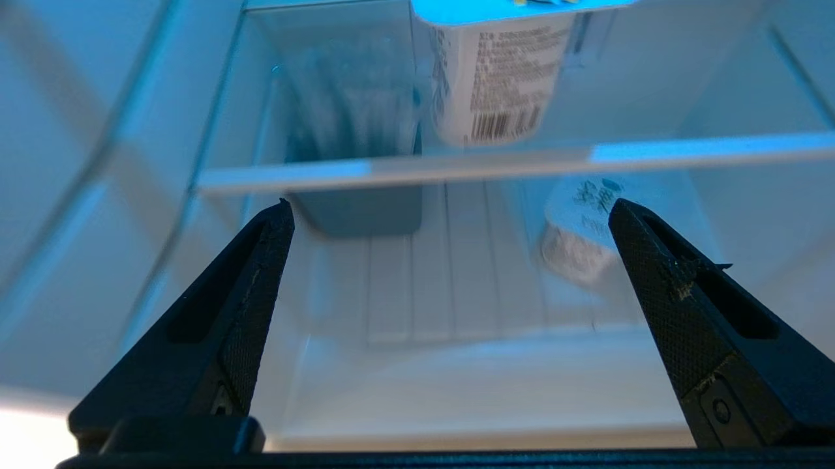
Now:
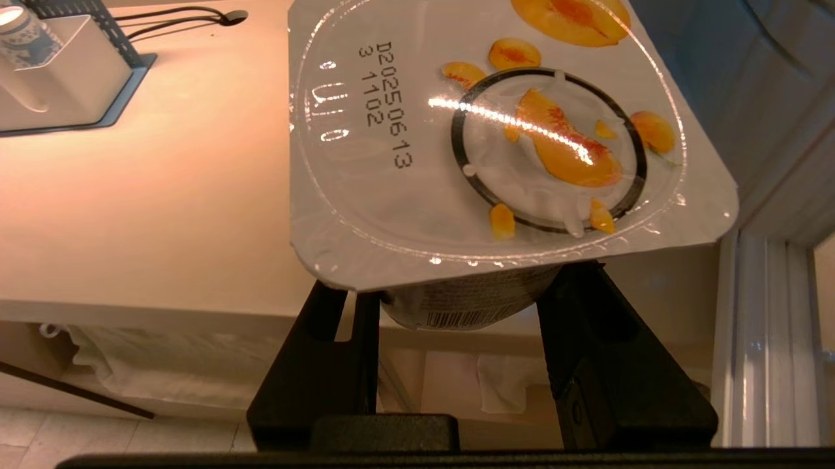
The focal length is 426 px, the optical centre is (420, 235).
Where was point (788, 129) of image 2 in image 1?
out of view
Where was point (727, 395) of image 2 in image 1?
out of view
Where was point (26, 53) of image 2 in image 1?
out of view
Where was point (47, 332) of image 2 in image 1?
out of view
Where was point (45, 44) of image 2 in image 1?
out of view
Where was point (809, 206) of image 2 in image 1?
out of view
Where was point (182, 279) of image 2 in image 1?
out of view
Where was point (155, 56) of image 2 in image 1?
out of view
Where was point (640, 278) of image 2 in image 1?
out of view
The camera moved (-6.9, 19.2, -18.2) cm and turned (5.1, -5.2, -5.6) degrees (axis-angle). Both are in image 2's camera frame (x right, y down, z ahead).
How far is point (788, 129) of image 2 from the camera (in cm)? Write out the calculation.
In image 1: out of view, so can't triangulate
Depth ≈ 32.5 cm
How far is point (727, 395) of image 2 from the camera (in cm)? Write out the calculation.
In image 1: out of view, so can't triangulate
Depth ≈ 29.9 cm
